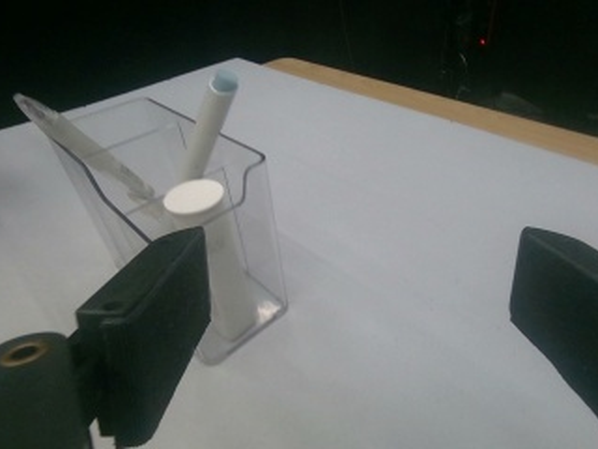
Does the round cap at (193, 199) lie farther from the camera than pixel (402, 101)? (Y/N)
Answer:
N
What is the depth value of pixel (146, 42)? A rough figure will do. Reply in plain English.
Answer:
From where the picture was taken, pixel (146, 42) is about 84 cm away.
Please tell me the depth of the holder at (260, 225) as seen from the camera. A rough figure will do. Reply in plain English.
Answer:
The distance between the lens and the holder at (260, 225) is 20 cm.
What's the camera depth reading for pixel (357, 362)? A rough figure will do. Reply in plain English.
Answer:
The camera sees pixel (357, 362) at a depth of 21 cm.
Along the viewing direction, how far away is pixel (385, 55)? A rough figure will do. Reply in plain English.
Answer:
Looking through the camera, pixel (385, 55) is about 164 cm away.
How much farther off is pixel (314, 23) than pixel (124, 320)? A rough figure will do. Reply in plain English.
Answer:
Pixel (314, 23) sits deeper in the scene than pixel (124, 320), by 127 cm.
